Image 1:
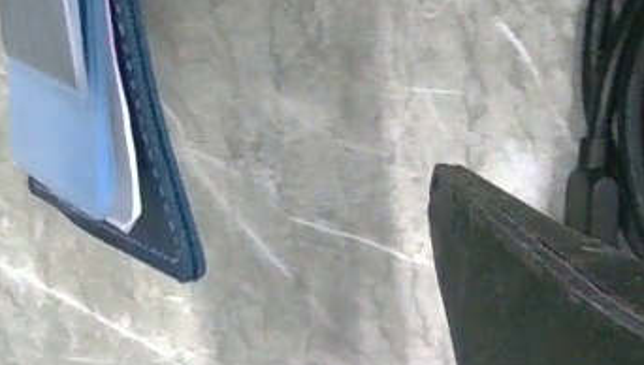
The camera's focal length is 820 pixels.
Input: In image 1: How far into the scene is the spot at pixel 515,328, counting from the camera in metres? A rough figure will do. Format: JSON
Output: {"answer_m": 0.11}
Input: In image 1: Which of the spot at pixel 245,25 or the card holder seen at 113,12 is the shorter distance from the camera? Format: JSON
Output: {"answer": "card holder seen at 113,12"}
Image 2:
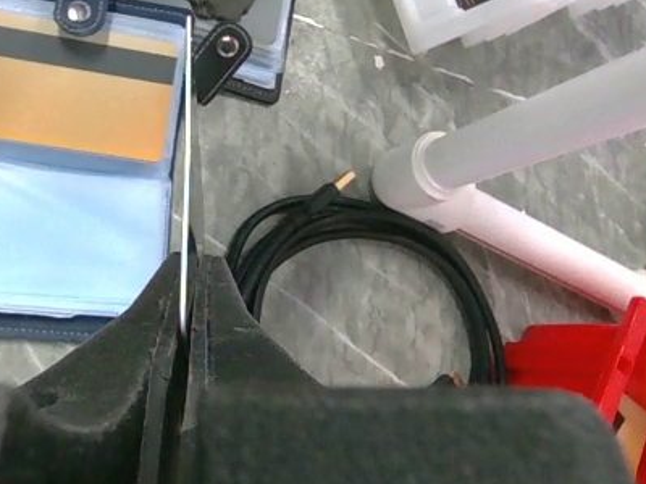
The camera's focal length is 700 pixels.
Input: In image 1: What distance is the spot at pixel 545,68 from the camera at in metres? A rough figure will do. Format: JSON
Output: {"answer_m": 0.20}
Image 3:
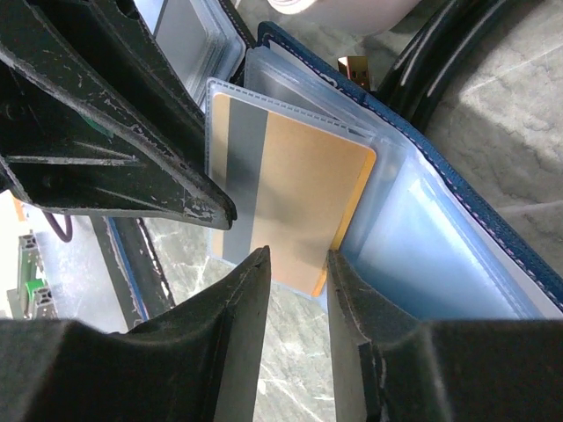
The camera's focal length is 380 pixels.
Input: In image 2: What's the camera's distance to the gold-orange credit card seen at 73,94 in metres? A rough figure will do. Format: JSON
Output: {"answer_m": 0.29}
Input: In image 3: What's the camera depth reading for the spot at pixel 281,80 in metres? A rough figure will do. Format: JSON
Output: {"answer_m": 0.13}
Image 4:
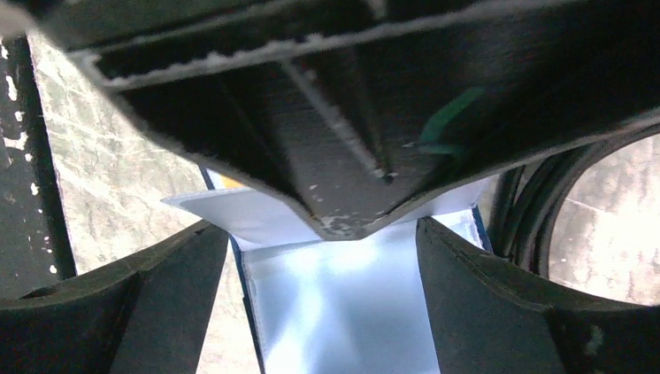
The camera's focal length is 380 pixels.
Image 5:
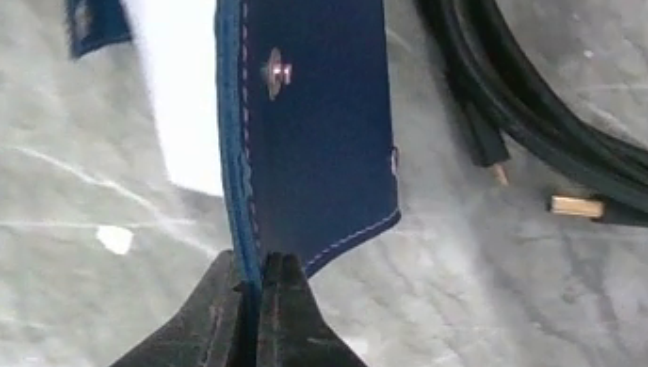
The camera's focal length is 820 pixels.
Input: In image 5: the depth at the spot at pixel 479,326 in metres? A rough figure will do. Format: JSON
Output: {"answer_m": 0.24}
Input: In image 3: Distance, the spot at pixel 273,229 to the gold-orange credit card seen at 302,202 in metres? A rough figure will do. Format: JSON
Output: {"answer_m": 0.02}
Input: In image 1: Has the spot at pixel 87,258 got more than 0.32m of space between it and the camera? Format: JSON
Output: {"answer": false}
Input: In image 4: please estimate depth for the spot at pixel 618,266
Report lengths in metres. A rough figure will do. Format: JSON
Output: {"answer_m": 0.17}
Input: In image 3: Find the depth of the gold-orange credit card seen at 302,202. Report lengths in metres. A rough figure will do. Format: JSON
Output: {"answer_m": 0.13}
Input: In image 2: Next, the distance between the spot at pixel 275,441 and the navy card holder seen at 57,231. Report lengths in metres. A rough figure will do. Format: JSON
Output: {"answer_m": 0.28}
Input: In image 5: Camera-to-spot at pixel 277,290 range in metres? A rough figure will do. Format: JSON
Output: {"answer_m": 0.12}
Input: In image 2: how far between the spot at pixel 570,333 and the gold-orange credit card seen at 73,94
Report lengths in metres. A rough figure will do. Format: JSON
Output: {"answer_m": 0.27}
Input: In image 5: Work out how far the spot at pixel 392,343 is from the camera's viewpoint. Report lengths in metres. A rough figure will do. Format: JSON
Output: {"answer_m": 0.24}
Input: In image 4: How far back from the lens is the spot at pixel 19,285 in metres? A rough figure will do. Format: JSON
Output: {"answer_m": 0.19}
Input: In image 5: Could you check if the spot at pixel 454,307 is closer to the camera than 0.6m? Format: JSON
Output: {"answer": true}
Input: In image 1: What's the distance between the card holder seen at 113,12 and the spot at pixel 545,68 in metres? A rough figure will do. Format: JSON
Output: {"answer_m": 0.12}
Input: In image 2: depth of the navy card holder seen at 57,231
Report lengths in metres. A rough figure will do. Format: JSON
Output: {"answer_m": 0.29}
